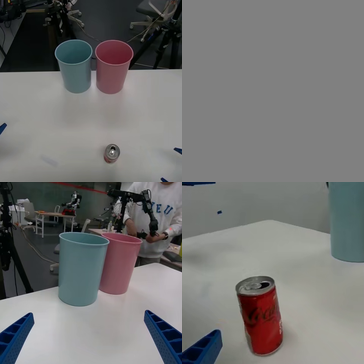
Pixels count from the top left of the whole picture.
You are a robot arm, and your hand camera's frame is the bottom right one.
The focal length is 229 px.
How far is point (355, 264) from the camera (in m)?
0.59
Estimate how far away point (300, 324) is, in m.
0.38
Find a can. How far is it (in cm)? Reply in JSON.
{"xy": [261, 316], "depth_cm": 29.4}
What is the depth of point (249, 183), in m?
1.56
